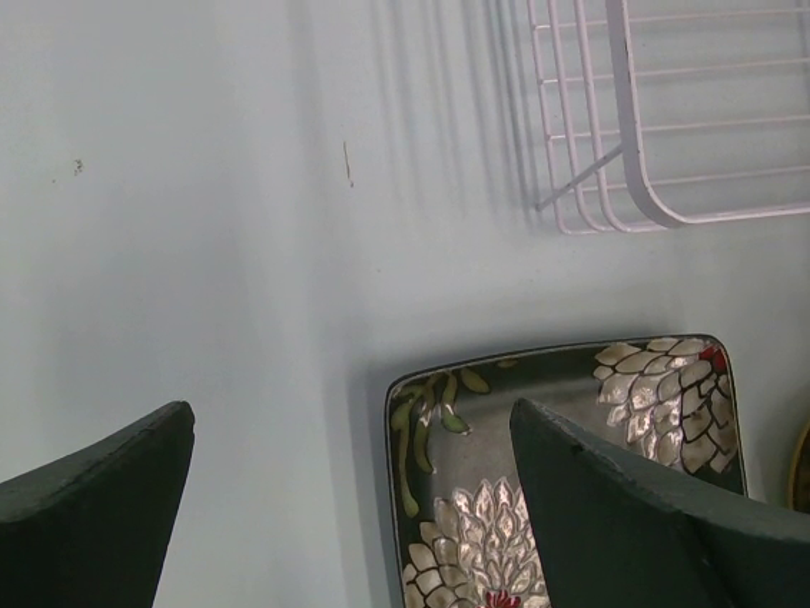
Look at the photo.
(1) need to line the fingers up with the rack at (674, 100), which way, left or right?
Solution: right
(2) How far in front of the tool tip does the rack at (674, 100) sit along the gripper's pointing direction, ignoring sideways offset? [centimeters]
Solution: 24.0 cm
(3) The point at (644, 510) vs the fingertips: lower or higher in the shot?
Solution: lower
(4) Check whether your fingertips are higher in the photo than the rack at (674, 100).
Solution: no
